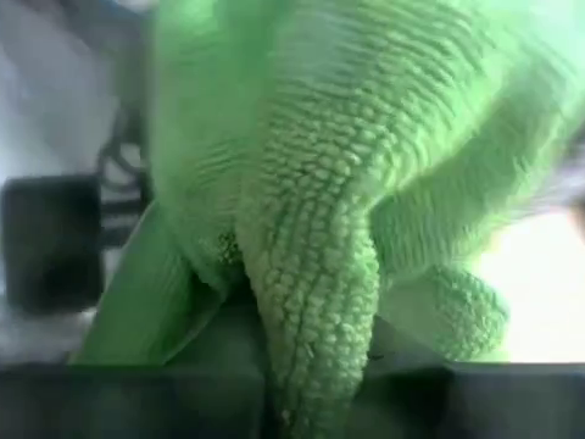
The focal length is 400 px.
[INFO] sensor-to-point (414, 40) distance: 74 mm
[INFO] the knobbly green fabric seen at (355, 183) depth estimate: 71 mm
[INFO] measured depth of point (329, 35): 71 mm
